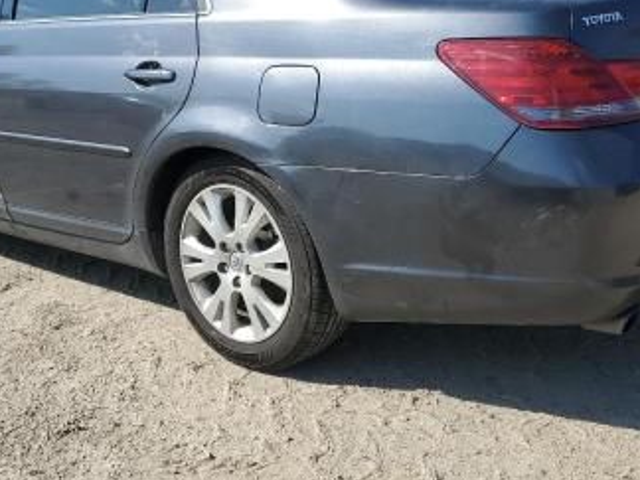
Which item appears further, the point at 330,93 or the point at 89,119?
the point at 89,119

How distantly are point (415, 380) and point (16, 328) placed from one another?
1.62 metres

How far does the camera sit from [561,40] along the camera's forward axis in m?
2.75

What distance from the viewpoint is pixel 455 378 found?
3499 millimetres

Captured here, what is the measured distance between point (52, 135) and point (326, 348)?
52.7 inches

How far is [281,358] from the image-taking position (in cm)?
347

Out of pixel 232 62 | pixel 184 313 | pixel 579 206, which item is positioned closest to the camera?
pixel 579 206

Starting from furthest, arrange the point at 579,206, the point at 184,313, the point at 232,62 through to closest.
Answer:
the point at 184,313 → the point at 232,62 → the point at 579,206

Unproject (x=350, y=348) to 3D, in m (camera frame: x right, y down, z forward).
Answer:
(0.11, 0.38, 3.74)

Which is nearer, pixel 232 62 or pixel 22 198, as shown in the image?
pixel 232 62

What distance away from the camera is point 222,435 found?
3206 mm

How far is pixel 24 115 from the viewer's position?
4.03 m

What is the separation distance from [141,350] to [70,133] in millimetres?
846

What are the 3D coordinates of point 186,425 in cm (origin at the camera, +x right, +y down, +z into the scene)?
(-41, 57, 328)

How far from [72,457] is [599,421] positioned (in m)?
1.56

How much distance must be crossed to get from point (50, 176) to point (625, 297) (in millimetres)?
2225

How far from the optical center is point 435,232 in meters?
2.94

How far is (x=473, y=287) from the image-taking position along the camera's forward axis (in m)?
2.97

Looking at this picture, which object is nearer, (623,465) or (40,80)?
(623,465)

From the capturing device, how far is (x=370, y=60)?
2961 mm

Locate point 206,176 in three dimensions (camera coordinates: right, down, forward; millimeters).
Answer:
(-377, -210, 3457)

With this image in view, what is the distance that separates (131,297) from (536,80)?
221 centimetres

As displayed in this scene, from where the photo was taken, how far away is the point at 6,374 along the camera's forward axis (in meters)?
3.70
